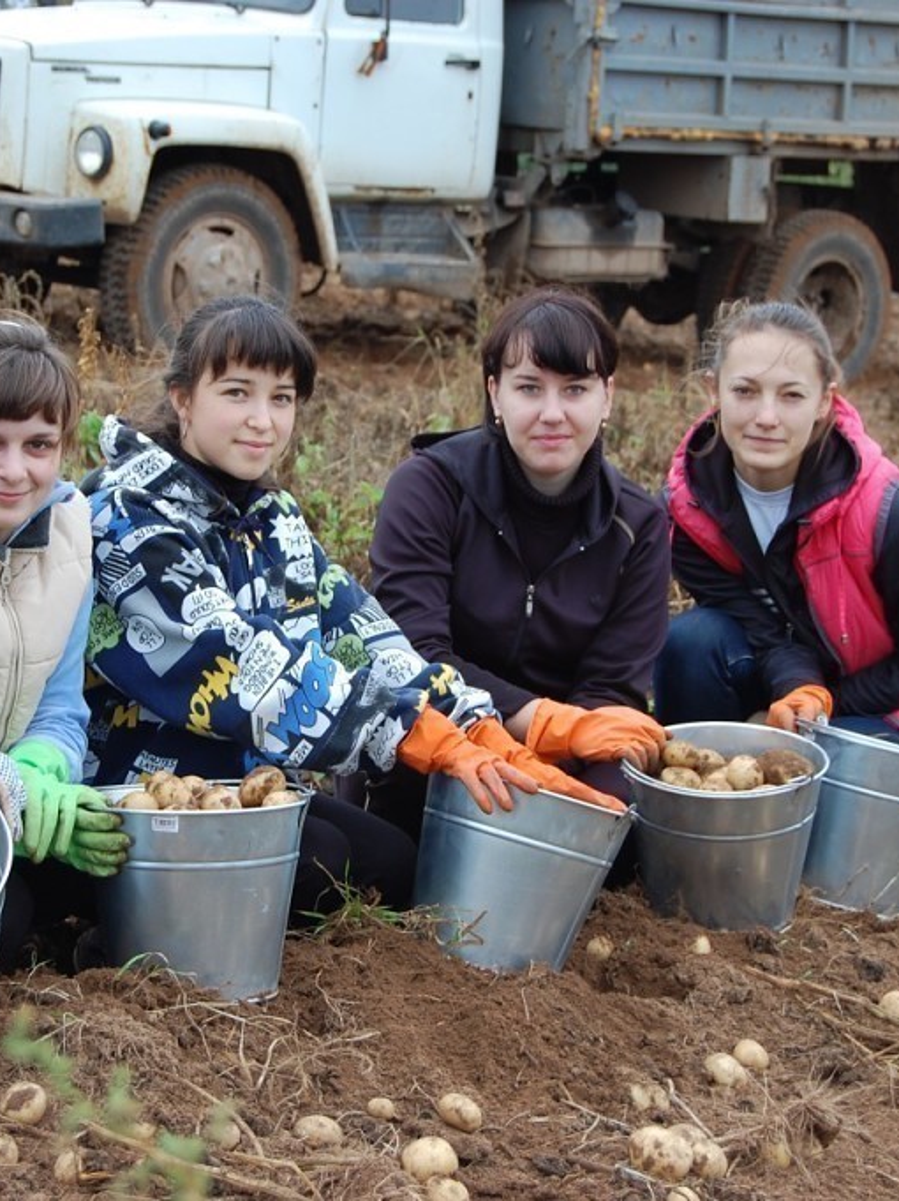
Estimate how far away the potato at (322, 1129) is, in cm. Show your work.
Edges: (293, 1132), (343, 1133)
Real size ≈ 7.1 cm
Apparent size = √((343 - 293)² + (1133 - 1132)²) = 50 px
Focal length ≈ 1810 px
Depth = focal length · real size / apparent size = 1810 · 7.1 / 50 = 257.0 cm
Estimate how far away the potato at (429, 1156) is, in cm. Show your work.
Edges: (400, 1159), (458, 1159)
Real size ≈ 8.1 cm
Apparent size = 458 - 400 = 58 px
Depth = focal length · real size / apparent size = 1810 · 8.1 / 58 = 252.8 cm
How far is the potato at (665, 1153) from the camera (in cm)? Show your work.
Edges: (628, 1151), (694, 1151)
Real size ≈ 9.4 cm
Apparent size = 694 - 628 = 66 px
Depth = focal length · real size / apparent size = 1810 · 9.4 / 66 = 257.8 cm
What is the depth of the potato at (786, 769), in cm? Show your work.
Edges: (760, 767), (815, 767)
Real size ≈ 10.5 cm
Apparent size = 815 - 760 = 55 px
Depth = focal length · real size / apparent size = 1810 · 10.5 / 55 = 345.5 cm
